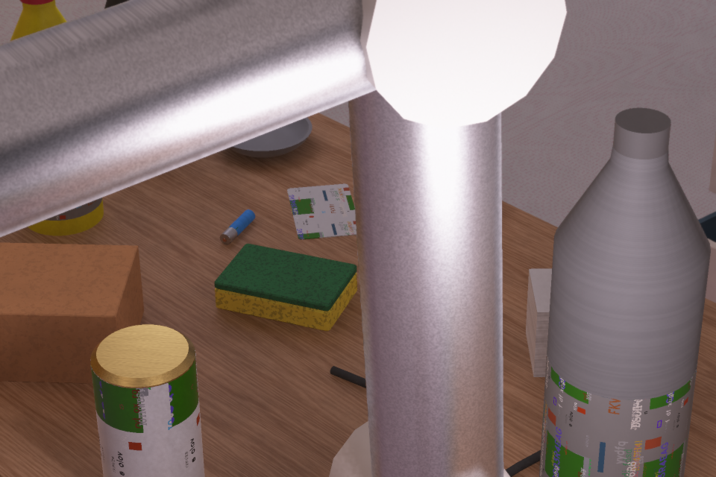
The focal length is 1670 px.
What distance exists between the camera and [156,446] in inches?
41.34

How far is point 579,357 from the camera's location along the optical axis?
94.7 centimetres

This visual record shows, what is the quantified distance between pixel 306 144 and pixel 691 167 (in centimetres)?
162.7

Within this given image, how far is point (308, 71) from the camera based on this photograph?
0.679m

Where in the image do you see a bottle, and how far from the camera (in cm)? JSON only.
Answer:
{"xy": [625, 316], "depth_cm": 91.9}

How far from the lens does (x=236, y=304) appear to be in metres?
1.296

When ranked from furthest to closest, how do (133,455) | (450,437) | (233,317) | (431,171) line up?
(233,317)
(133,455)
(450,437)
(431,171)

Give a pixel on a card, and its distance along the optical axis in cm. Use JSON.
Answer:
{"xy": [323, 211], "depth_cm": 143.2}

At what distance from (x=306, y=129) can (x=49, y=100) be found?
0.903m

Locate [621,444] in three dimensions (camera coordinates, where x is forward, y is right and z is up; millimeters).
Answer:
(965, 153, -119)

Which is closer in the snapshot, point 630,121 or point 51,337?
point 630,121

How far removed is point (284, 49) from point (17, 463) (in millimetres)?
568

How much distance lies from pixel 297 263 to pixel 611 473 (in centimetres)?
40.9

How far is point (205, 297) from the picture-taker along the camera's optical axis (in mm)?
1322

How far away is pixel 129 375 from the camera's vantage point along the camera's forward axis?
3.374 ft

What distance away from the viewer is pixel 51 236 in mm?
1402

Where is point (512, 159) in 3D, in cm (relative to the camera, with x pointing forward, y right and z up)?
(305.6, 28.2, 14.4)

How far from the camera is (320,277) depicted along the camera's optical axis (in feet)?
4.259
